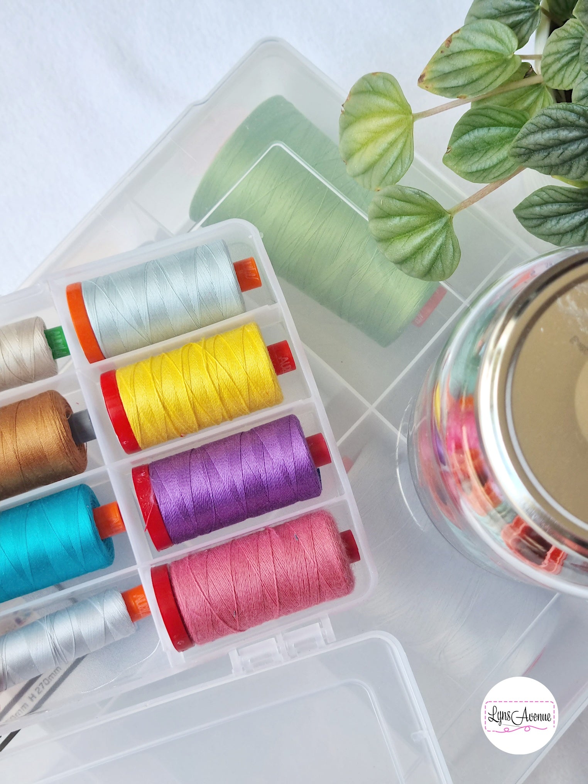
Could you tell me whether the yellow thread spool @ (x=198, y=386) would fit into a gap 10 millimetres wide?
no

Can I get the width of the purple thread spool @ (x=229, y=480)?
28 millimetres

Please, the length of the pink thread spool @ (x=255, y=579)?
70 millimetres

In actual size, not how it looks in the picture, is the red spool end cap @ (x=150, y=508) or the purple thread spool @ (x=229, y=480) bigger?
the purple thread spool

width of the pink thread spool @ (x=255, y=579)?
30 millimetres

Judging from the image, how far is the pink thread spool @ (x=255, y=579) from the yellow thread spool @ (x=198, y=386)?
69 millimetres

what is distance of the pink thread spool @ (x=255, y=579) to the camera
319 millimetres

